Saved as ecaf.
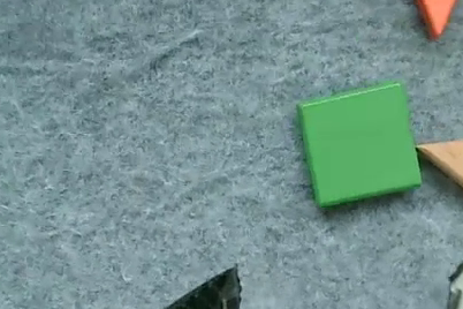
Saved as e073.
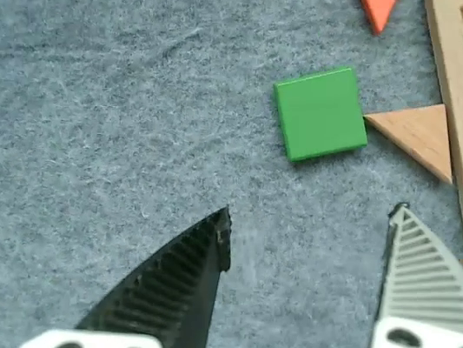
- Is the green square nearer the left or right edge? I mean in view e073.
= right
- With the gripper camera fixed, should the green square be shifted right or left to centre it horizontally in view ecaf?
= left
